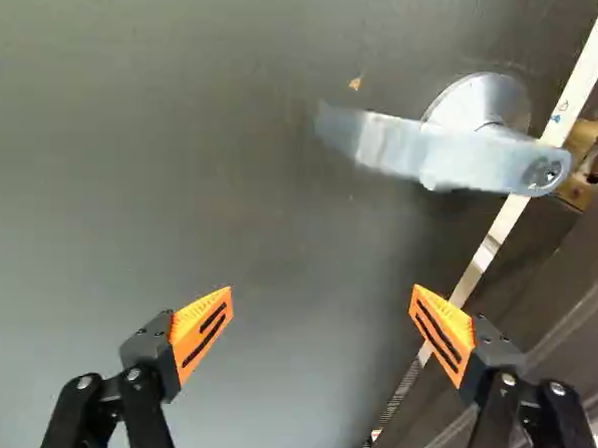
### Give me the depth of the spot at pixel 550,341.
Close to 16.0 cm.

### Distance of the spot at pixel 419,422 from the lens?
31.2 cm from the camera.

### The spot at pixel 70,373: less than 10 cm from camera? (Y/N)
N

